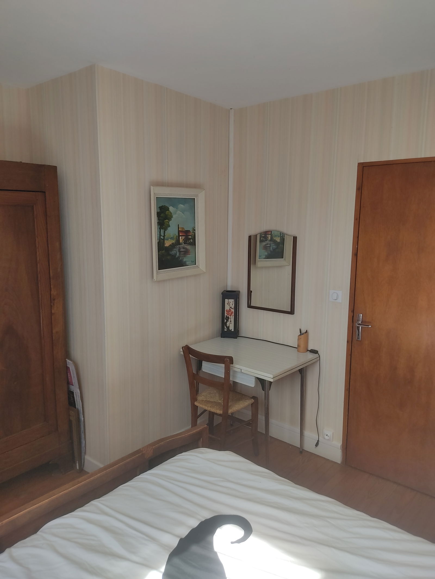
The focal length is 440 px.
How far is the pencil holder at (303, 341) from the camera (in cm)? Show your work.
Edge pixels: (305, 330), (304, 352)
Actual span: about 15.6 cm
Apparent span = sqrt((305 - 304)^2 + (352 - 330)^2) = 22 px
Depth = focal length * actual span / apparent span = 440 * 15.6 / 22 = 312.0 cm
